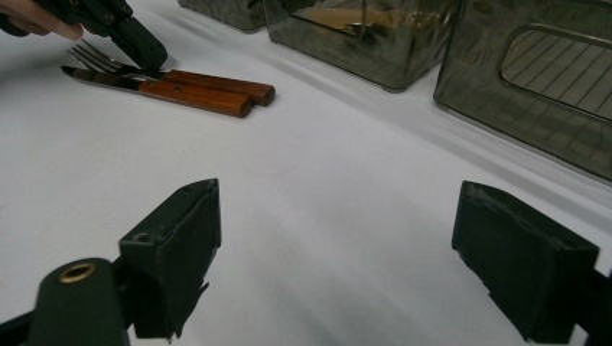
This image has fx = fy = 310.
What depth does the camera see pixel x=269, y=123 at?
0.213 m or so.
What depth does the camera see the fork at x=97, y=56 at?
0.300 m or so.
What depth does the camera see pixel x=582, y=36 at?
0.132 m or so.
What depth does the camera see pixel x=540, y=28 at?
0.141 m or so.
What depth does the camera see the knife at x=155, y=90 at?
0.244 m or so.
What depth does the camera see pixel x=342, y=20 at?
0.219 m or so.
